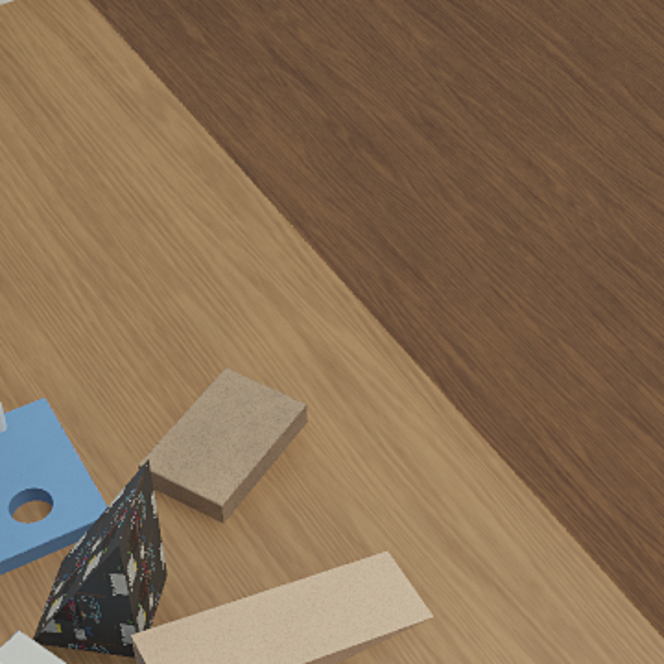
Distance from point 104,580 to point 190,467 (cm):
14.4 centimetres
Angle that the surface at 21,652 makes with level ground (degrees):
0 deg
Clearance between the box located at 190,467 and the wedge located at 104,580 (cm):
5.0 centimetres
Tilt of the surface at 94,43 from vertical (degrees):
90 deg
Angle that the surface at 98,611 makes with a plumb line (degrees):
0 deg
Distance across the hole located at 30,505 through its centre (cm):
2.8 centimetres
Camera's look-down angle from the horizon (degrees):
46 deg
